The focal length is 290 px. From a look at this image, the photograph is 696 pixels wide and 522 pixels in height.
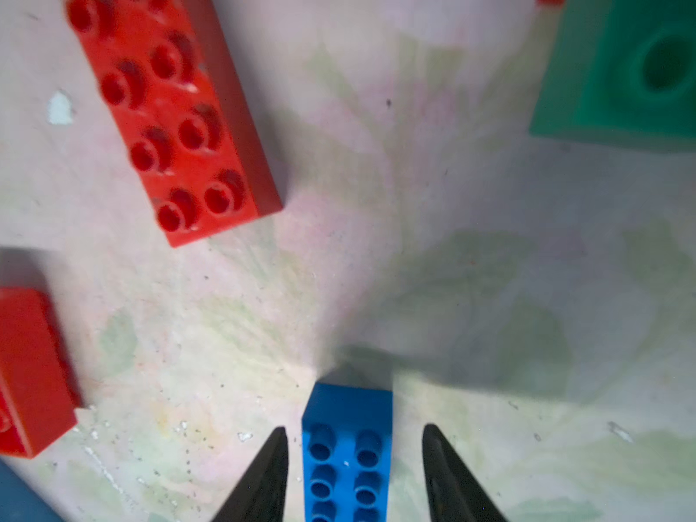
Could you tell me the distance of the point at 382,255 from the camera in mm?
102

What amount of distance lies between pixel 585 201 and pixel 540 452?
0.293 feet

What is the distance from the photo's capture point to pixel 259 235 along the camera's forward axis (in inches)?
4.19

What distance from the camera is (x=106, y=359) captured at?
0.432 feet

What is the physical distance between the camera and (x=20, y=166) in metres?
0.113

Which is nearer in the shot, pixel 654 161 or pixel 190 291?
pixel 654 161

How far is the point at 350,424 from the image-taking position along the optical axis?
97 millimetres

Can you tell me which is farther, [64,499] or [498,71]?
[64,499]

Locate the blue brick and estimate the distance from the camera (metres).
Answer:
[346, 452], 0.097 metres

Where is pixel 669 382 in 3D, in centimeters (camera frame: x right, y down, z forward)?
(11.0, 3.9, 9.8)

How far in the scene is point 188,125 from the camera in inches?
3.17

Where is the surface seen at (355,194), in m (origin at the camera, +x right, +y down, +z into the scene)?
(0.003, -0.020, 0.098)

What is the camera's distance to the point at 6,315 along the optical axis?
0.112 metres

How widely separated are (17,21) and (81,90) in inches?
1.04

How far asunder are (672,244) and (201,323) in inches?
6.43

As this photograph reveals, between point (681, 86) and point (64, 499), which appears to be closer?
point (681, 86)

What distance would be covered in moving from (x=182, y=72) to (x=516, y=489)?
178 mm

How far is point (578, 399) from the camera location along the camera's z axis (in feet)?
0.344
